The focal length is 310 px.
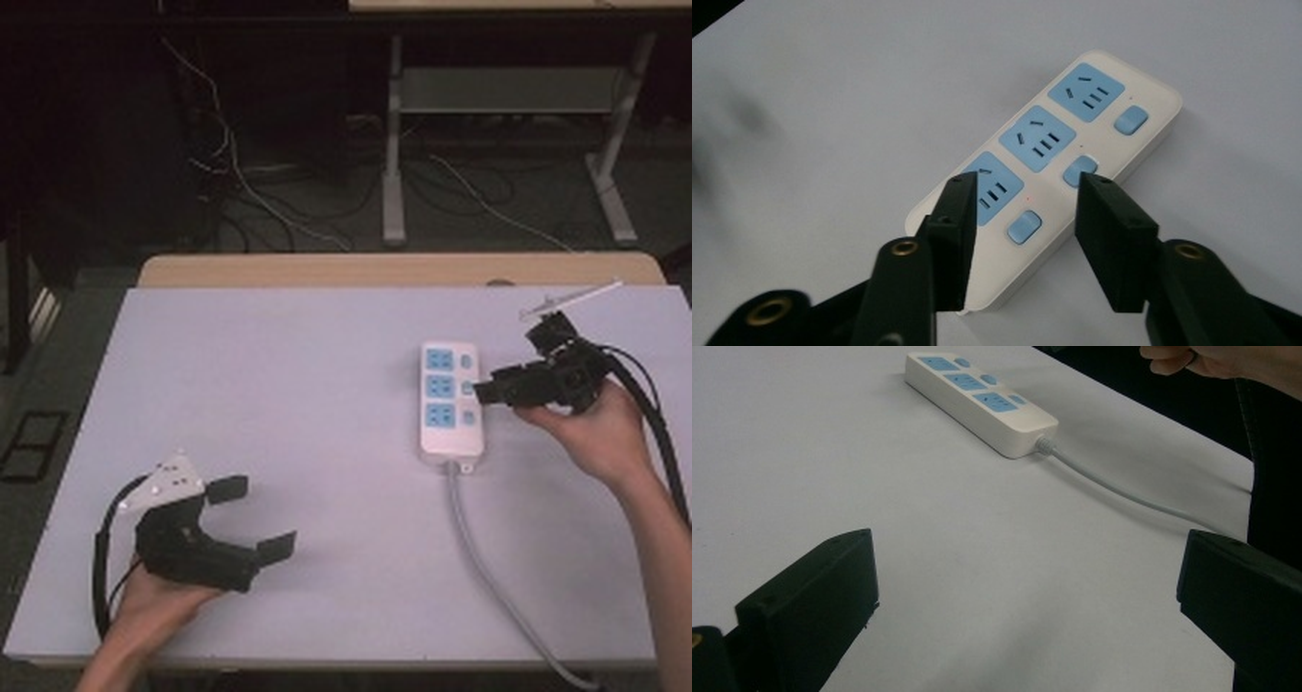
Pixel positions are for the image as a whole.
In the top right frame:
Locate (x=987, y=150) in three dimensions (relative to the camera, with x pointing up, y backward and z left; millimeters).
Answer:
(13, -187, 5)

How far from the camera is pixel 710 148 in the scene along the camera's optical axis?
0.959 ft

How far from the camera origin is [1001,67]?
0.819 ft

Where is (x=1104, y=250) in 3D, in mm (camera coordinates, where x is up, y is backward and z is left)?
(-21, -86, -30)

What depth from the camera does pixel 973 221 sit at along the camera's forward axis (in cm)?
9.9

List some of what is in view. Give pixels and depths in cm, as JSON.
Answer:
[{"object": "white power strip", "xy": [1052, 173], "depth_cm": 17.2}]

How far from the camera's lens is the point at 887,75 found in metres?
0.28

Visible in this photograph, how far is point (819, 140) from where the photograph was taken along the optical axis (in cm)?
26.3

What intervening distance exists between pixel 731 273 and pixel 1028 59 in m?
0.27

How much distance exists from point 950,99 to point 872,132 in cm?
6.9

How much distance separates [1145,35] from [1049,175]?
5.67 inches

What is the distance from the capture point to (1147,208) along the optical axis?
0.18 m

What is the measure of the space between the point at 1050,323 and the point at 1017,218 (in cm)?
5.9

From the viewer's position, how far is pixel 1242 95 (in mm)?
195

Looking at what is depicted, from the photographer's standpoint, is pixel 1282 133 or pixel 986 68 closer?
pixel 1282 133

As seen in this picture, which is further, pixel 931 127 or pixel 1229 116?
pixel 931 127

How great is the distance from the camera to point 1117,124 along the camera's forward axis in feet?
0.57

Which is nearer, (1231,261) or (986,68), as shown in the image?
(1231,261)
